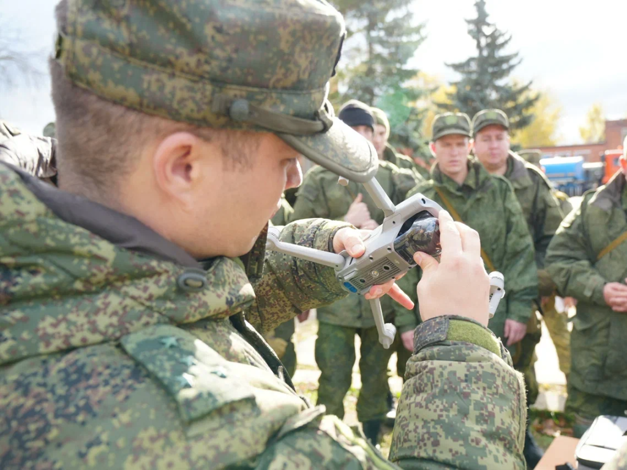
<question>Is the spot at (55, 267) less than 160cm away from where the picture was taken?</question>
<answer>no</answer>
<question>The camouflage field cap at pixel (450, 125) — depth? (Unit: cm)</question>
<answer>About 414.2cm.</answer>
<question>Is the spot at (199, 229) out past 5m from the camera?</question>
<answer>no</answer>
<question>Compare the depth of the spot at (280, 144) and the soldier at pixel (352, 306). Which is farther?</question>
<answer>The soldier at pixel (352, 306) is farther.</answer>
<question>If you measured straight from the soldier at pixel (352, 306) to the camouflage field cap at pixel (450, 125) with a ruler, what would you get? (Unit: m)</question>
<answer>It's about 1.042m.</answer>
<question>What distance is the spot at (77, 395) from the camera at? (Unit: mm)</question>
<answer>Its depth is about 1964mm.</answer>
